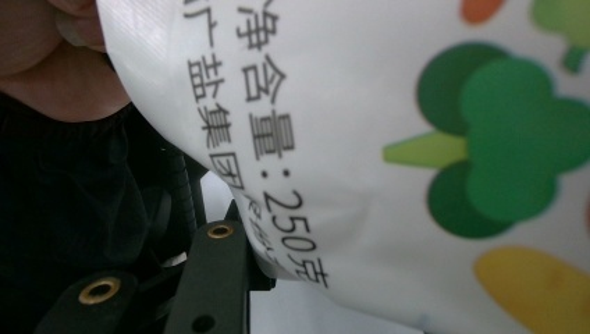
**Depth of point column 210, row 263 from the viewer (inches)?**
2.9

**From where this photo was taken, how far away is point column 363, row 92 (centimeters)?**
4.8

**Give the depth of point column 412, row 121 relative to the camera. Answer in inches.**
1.8

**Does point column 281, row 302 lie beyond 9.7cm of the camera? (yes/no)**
Yes.

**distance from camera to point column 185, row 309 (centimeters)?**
6.1

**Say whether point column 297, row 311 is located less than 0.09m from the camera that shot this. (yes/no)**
No.

